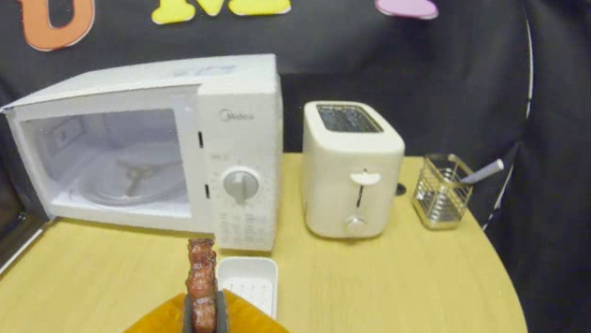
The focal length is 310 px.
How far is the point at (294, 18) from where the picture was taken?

Around 65.4 centimetres.

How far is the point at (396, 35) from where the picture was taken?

Around 67.0 centimetres.

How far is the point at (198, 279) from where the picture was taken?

Around 12.4 centimetres.

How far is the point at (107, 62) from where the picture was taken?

Around 64.7 centimetres.

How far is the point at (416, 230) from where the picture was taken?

Around 48.5 centimetres.

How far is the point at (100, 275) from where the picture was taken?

Around 32.6 centimetres.

